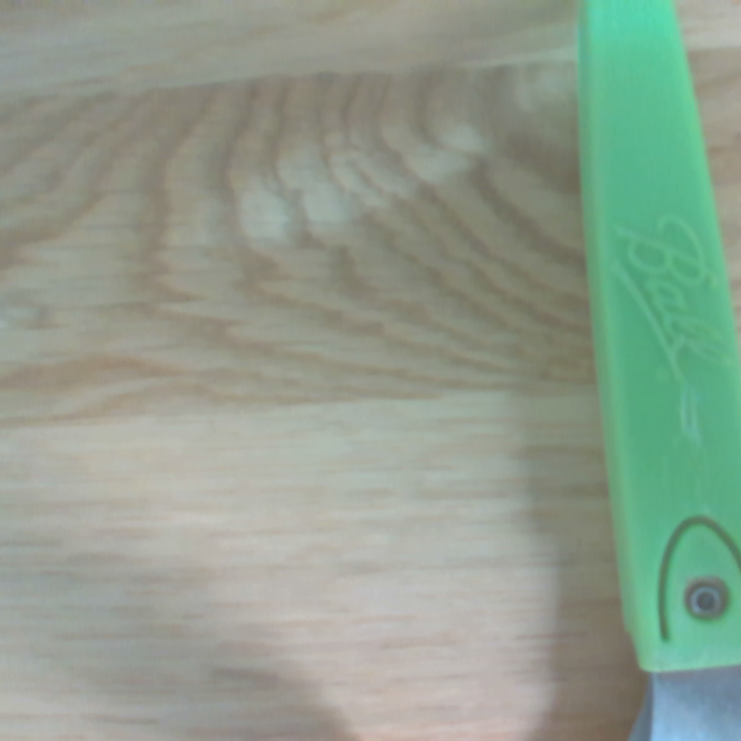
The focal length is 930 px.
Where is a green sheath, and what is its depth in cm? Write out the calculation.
Position in the image: (670, 355)
Opposite edges: (596, 343), (733, 321)
Span in pixels = sqrt((733 - 596)^2 + (343 - 321)^2) = 139 px
True span: about 1.8 cm
Depth = focal length * true span / span in pixels = 930 * 1.8 / 139 = 12.0 cm
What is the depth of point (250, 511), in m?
0.14
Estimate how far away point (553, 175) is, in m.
0.14
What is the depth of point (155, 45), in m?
0.14
